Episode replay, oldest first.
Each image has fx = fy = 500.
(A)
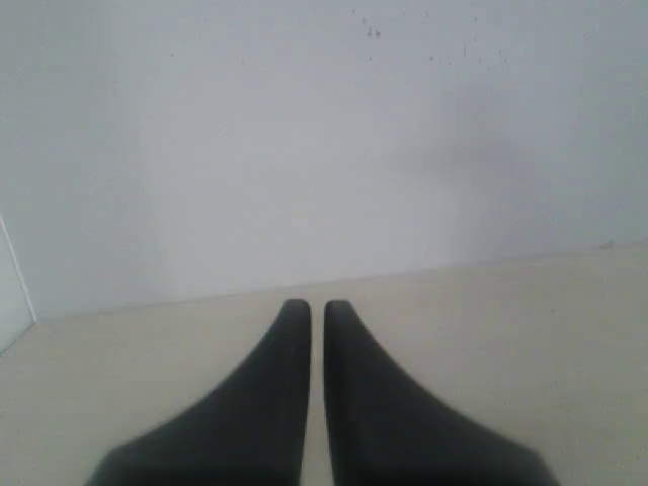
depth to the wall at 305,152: 549 millimetres
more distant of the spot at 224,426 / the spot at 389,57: the spot at 389,57
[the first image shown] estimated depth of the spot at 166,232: 574 millimetres
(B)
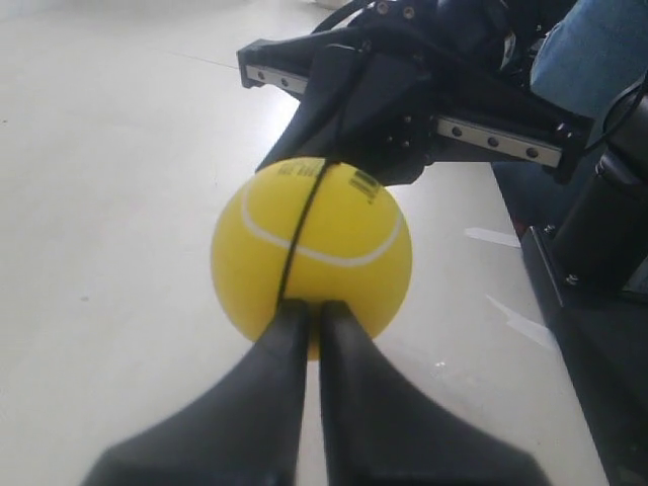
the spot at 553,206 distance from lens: 485 millimetres
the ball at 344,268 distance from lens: 128 millimetres
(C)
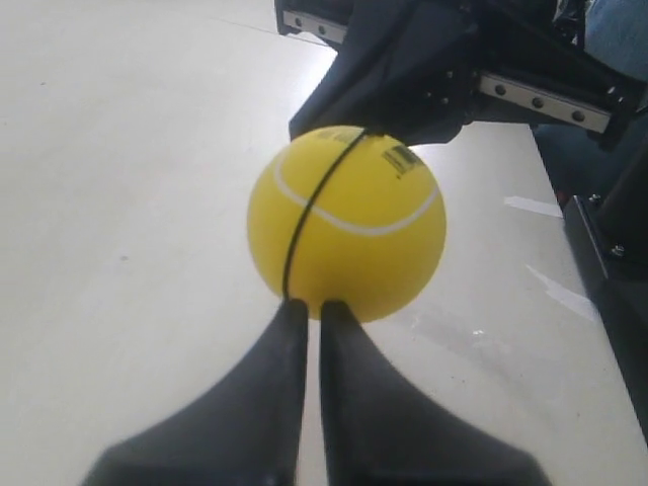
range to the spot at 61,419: 252 millimetres
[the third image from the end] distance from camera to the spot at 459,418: 65 millimetres
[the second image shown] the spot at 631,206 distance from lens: 361 millimetres
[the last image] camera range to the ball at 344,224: 130 millimetres
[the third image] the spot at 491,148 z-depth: 547 millimetres
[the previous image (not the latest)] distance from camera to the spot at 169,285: 359 millimetres
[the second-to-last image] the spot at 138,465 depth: 53 millimetres
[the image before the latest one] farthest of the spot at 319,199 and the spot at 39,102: the spot at 39,102
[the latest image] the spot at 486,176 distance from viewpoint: 501 millimetres
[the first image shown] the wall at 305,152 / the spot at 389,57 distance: 132 millimetres
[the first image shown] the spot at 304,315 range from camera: 106 millimetres
